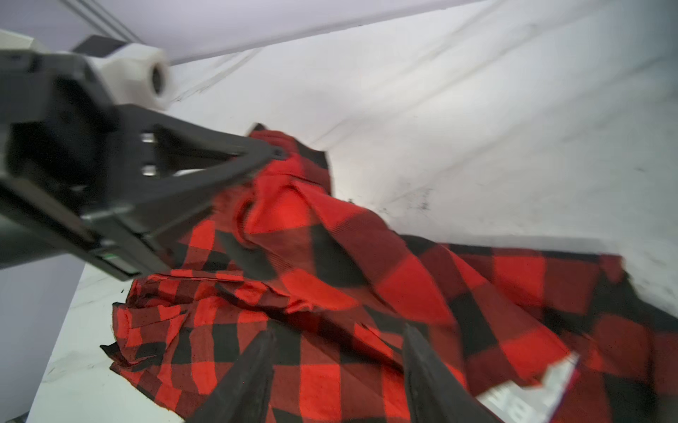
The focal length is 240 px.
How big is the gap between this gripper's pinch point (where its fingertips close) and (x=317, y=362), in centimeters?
16.0

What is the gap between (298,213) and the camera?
14.5 cm

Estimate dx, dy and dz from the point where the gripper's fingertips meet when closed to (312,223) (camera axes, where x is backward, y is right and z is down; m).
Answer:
(-0.051, -0.013, -0.040)

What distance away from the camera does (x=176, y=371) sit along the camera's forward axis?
292 mm

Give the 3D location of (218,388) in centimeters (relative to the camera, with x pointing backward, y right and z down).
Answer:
(-6.5, -3.2, 4.7)

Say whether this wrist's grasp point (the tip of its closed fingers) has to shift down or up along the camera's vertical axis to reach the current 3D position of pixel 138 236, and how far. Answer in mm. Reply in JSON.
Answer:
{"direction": "up", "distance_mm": 36}

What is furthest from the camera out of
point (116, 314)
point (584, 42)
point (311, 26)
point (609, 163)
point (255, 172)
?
point (311, 26)

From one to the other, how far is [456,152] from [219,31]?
0.494 m

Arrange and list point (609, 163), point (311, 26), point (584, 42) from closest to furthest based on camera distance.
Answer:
1. point (609, 163)
2. point (584, 42)
3. point (311, 26)

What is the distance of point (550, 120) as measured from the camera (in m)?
0.242

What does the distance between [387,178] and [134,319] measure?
39.0 centimetres

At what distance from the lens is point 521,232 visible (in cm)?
22.8

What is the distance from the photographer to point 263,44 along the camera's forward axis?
44.2cm

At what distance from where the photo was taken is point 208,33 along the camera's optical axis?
0.480 meters

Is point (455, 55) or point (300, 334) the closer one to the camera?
point (300, 334)

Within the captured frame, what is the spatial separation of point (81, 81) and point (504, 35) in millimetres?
383

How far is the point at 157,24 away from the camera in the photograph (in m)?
0.485

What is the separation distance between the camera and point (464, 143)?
267 millimetres

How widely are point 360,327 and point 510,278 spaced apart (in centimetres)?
14.2

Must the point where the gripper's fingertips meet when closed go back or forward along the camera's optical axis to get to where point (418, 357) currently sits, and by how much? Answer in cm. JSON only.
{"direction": "back", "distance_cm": 1.8}

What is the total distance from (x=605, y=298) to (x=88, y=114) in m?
0.355

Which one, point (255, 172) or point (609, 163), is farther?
point (609, 163)

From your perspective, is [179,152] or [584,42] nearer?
[179,152]

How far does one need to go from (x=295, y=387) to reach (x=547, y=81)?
0.388 meters

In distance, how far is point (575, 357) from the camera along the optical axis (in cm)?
19.1

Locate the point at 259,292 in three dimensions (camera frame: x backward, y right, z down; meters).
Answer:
(-0.284, -0.091, 0.097)

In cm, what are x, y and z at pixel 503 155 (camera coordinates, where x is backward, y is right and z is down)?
(-24.9, 17.6, -4.9)
